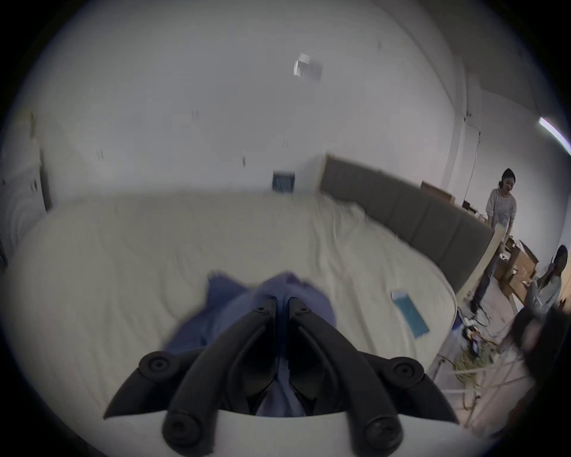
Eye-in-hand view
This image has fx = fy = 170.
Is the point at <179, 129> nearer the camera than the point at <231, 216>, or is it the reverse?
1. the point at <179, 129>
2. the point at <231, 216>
2
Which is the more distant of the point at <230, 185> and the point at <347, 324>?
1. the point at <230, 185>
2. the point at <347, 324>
1
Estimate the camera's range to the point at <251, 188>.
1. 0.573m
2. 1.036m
2
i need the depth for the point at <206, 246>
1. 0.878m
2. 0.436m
2
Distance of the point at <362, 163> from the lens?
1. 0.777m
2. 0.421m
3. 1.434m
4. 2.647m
3
